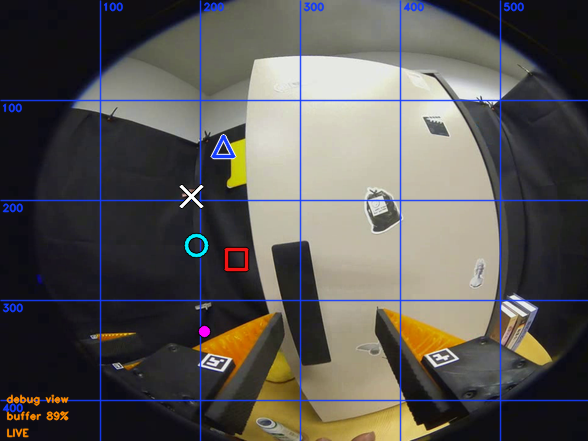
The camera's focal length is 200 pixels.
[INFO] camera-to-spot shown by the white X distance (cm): 84.7
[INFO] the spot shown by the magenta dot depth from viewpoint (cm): 74.9
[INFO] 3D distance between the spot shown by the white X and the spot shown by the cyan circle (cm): 26.3
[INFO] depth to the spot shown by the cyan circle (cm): 80.5
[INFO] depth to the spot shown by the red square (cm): 77.4
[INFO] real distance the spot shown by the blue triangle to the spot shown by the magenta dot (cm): 102.3
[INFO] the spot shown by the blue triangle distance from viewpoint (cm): 87.8
